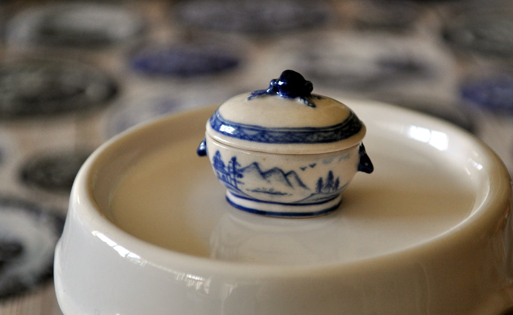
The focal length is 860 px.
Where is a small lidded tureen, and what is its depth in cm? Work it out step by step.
Position in the image: (285, 149)
Endpoints: (200, 143), (368, 158)
Span in pixels = √((368 − 200)² + (158 − 143)²) = 169 px
Actual span ≈ 3.6 cm
Depth = focal length × actual span / span in pixels = 860 × 3.6 / 169 = 18.3 cm
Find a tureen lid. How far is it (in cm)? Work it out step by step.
Position in the image: (286, 120)
Endpoints: (211, 117), (363, 123)
Span in pixels = √((363 − 211)² + (123 − 117)²) = 152 px
Actual span ≈ 3.2 cm
Depth = focal length × actual span / span in pixels = 860 × 3.2 / 152 = 18.1 cm
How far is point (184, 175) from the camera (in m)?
0.209
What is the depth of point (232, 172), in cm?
18.4
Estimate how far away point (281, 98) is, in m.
0.184
